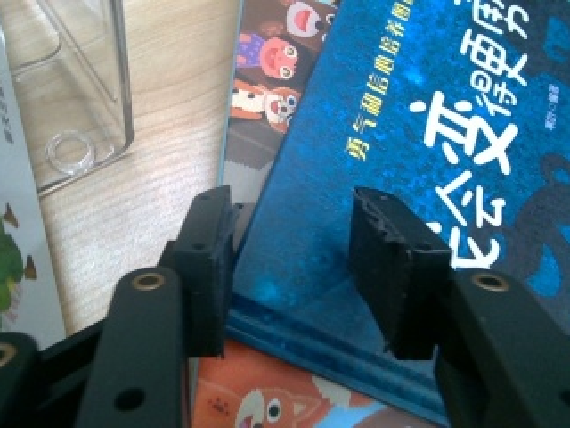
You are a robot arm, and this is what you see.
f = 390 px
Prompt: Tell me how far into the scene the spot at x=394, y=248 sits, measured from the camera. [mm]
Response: About 75 mm

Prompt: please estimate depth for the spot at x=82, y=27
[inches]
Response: About 5.5 in

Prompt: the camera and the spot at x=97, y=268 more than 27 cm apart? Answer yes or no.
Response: No

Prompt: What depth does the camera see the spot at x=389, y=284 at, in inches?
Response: About 3.1 in

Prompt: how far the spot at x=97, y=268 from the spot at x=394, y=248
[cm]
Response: About 9.1 cm

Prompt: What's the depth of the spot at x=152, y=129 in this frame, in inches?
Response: About 5.4 in

